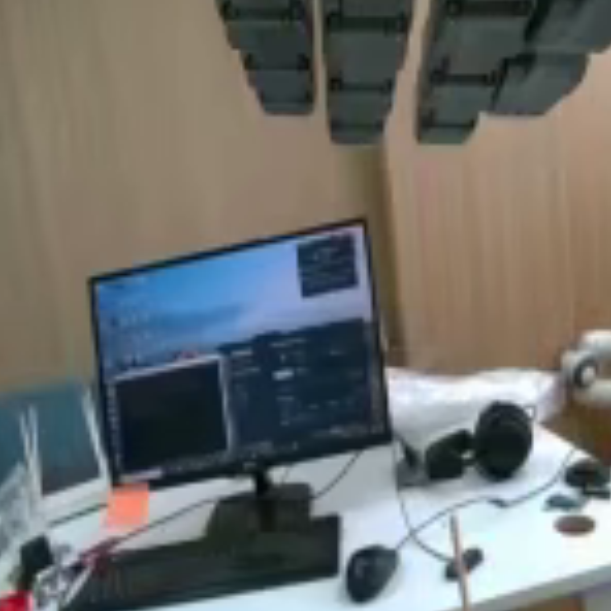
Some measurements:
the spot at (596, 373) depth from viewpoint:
259 cm
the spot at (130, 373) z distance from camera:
111 cm
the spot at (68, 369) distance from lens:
266 cm
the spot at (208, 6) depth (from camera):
261 cm
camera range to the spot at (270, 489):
117 cm
